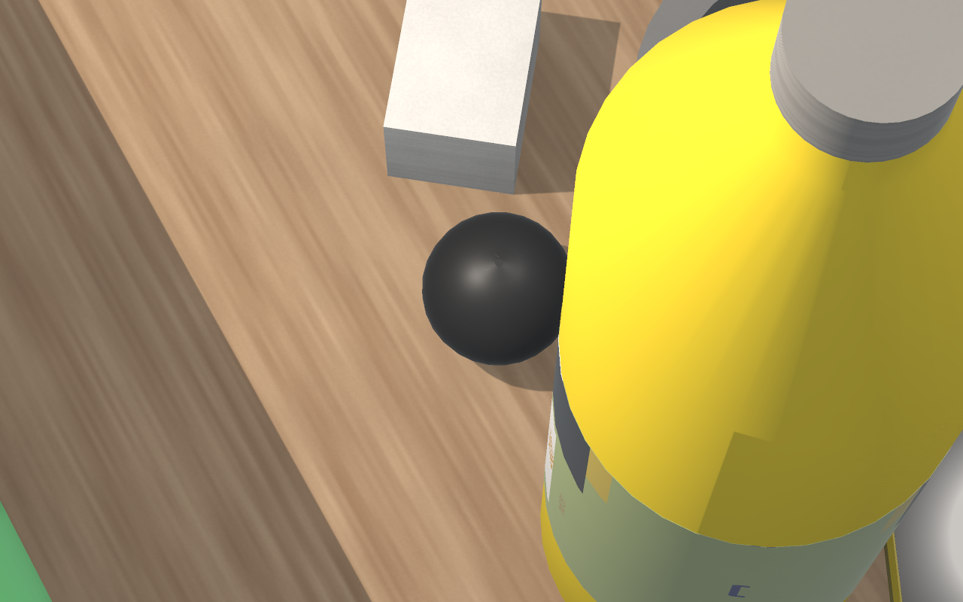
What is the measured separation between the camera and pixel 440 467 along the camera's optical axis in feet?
2.231

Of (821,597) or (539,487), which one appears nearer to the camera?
(821,597)

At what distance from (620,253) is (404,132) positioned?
24.1 centimetres

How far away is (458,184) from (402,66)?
43 mm

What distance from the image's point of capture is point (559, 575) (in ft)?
2.147

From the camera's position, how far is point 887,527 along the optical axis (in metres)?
0.537

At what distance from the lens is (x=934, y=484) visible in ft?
2.199

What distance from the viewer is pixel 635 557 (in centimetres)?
56.1

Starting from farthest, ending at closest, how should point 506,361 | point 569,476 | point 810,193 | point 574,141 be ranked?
1. point 574,141
2. point 506,361
3. point 569,476
4. point 810,193

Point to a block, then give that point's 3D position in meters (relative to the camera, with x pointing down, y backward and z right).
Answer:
(462, 92), at (-0.057, -0.677, -0.005)

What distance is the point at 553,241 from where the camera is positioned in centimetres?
66.7

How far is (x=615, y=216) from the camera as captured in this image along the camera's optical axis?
1.449 feet

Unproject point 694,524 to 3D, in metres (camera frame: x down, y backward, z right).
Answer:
(0.046, -0.511, 0.044)

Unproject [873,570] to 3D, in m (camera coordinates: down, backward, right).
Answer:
(0.072, -0.671, 0.106)

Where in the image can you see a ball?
(496, 288)

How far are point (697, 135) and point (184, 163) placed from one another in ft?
1.026

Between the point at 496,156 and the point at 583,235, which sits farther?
the point at 496,156

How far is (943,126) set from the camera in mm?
393

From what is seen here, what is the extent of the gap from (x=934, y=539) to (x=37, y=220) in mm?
263
